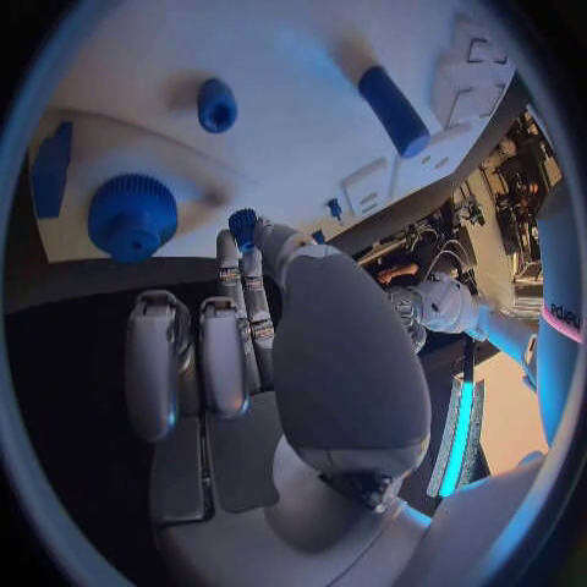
Q1. Given 9 centimeters, is the point at 279,188 nearer the camera than that?
Options: Yes | No
A1. No

Q2. What distance separates the point at 383,169 from the camera?
Options: 13.5 centimeters | 6.3 centimeters | 4.3 centimeters | 9.2 centimeters
A2. 13.5 centimeters

Q3. Work out how far the point at 377,164 is from the camera's viewpoint.
Options: 24.8 centimeters | 13.1 centimeters | 47.0 centimeters | 6.9 centimeters
A3. 13.1 centimeters

